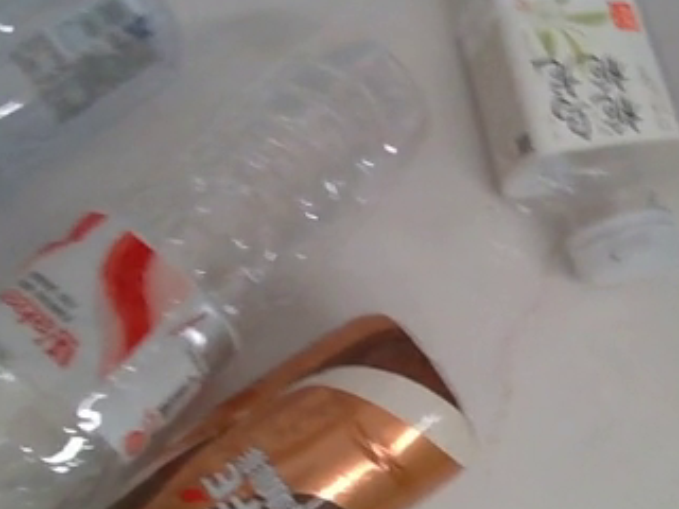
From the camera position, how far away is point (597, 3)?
0.319 meters

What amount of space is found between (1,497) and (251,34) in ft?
0.661

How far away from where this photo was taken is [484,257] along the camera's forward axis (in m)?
0.327

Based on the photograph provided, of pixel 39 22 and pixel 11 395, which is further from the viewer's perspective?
pixel 39 22

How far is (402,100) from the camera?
0.300m

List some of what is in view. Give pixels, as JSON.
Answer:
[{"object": "crushed clear bottle", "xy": [134, 344]}]

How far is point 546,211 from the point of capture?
32.8 centimetres

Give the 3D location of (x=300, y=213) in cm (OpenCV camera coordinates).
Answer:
(-1.2, -1.3, 26.0)

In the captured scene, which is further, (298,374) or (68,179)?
(68,179)

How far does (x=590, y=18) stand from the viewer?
12.44 inches

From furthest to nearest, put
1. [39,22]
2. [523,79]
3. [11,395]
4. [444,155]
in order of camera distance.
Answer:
[444,155] > [523,79] > [39,22] > [11,395]

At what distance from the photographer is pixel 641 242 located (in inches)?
11.63

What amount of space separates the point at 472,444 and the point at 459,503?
0.175ft

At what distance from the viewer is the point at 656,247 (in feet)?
0.977

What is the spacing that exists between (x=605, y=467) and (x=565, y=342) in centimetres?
4.9

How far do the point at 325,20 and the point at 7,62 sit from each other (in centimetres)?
13.8

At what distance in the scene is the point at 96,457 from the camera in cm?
22.5

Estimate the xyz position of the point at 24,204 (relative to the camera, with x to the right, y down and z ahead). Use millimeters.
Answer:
(-110, -18, 298)
